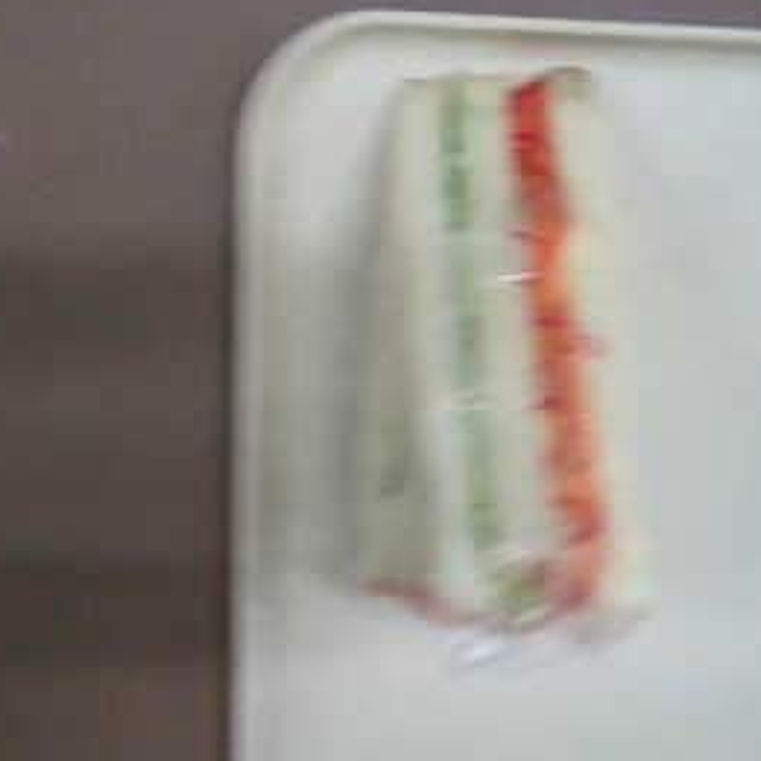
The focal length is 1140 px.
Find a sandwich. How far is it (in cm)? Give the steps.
Pixel: (504, 370)
Edge pixels: (470, 73), (504, 631)
Size in the image = √((504 − 470)² + (631 − 73)²) = 559 px
Actual size ≈ 14.0 cm
Distance = focal length × actual size / size in the image = 1140 × 14.0 / 559 = 28.6 cm
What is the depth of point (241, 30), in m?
0.29
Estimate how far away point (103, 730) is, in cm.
34.9
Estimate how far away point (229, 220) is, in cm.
30.7
